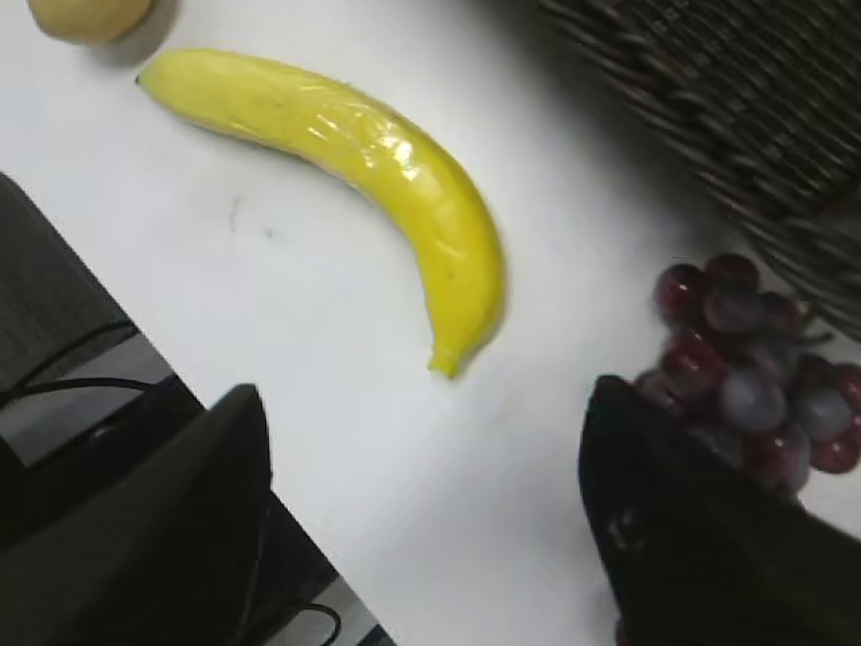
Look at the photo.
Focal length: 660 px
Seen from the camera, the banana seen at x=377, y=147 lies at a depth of 24 centimeters.
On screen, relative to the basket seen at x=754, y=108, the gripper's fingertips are lower.
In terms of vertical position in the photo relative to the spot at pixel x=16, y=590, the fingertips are further up.
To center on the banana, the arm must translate left.
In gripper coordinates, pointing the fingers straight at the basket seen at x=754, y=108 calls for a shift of 12 centimeters right and 4 centimeters up.
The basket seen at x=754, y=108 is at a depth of 24 centimeters.
